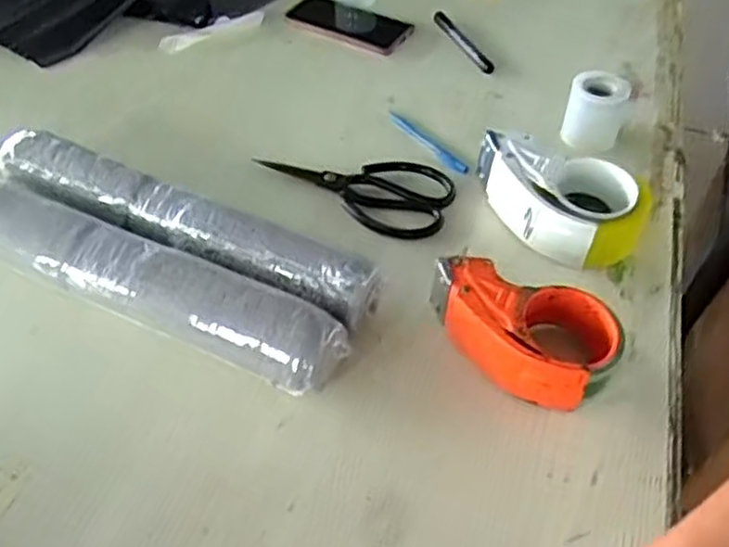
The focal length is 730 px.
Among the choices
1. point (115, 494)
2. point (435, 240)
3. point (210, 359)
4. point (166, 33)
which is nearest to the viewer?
point (115, 494)

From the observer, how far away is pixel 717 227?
106.9 centimetres

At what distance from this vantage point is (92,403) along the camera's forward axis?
1.873 ft

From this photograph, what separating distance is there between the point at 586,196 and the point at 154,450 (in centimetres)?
45.6

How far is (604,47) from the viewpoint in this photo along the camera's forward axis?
865mm

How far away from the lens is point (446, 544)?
0.514 m

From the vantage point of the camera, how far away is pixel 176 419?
22.16 inches

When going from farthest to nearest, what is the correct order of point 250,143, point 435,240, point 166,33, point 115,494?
point 166,33, point 250,143, point 435,240, point 115,494

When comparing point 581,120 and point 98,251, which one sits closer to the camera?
point 98,251

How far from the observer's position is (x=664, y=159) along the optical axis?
2.507 ft

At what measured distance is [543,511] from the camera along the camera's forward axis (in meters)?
0.529

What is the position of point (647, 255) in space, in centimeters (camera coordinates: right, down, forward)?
(26.3, -1.7, 67.6)

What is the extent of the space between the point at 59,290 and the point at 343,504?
29.9 centimetres

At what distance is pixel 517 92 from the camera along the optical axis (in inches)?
32.73

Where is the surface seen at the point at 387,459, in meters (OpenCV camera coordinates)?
(0.017, 0.140, 0.548)

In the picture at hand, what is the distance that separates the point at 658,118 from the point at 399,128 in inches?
11.22

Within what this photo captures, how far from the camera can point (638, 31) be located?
887mm

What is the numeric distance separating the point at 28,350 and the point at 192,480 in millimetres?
187

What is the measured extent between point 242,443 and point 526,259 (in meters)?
0.312

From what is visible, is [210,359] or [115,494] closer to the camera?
[115,494]

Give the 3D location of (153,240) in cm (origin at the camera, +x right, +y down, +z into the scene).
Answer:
(-18.2, -2.8, 62.7)

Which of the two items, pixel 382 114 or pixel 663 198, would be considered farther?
pixel 382 114

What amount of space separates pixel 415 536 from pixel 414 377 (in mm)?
131
